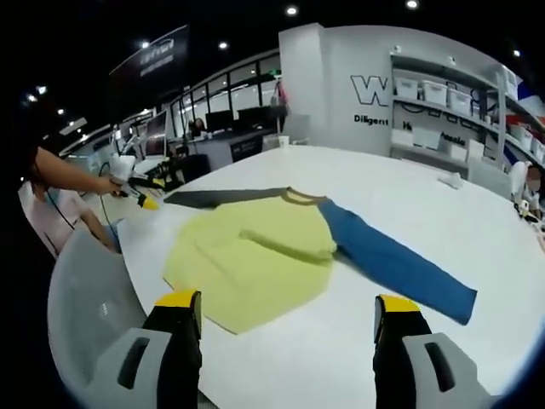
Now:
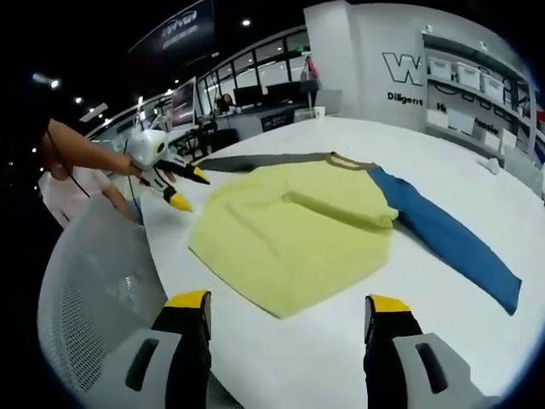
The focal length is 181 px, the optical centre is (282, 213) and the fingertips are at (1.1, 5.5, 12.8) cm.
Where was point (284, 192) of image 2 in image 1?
[241, 230]
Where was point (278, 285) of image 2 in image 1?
[234, 309]
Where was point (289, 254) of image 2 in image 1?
[243, 284]
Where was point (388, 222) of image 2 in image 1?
[328, 255]
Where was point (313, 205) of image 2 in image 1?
[265, 242]
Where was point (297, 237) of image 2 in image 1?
[250, 270]
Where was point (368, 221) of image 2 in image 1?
[310, 255]
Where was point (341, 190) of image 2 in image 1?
[291, 226]
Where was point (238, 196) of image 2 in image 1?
[203, 233]
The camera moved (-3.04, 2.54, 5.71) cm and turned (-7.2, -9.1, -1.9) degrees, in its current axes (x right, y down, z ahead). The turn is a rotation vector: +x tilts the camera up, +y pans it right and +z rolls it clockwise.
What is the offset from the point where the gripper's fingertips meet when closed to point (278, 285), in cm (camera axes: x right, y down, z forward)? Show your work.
Match in image 1: (234, 309)
Lens distortion: too large to triangulate
Depth by eye ≈ 19.8 cm
Right of the camera ≈ -0.5 cm
Down from the camera ≈ 8.4 cm
From the fingertips = (right, down, depth) − fingertips = (-0.5, 8.4, 19.8) − (1.1, 5.5, 12.8) = (-1.6, 2.9, 7.0) cm
Would closing now pinch that exact spot? no
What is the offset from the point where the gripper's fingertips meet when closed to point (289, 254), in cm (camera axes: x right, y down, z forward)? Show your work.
Match in image 1: (243, 284)
Lens distortion: too large to triangulate
Depth by eye ≈ 23.2 cm
Right of the camera ≈ 0.8 cm
Down from the camera ≈ 5.4 cm
From the fingertips = (right, down, depth) − fingertips = (0.8, 5.4, 23.2) − (1.1, 5.5, 12.8) = (-0.3, -0.1, 10.4) cm
Would closing now pinch that exact spot? no
